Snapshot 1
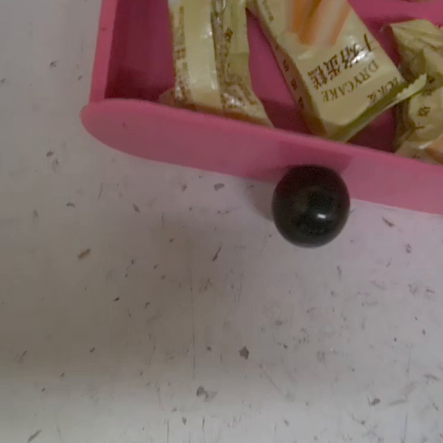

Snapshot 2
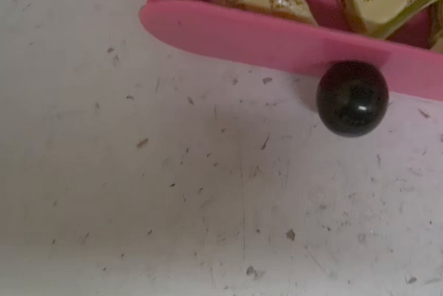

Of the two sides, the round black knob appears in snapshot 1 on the right.
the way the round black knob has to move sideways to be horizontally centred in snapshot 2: left.
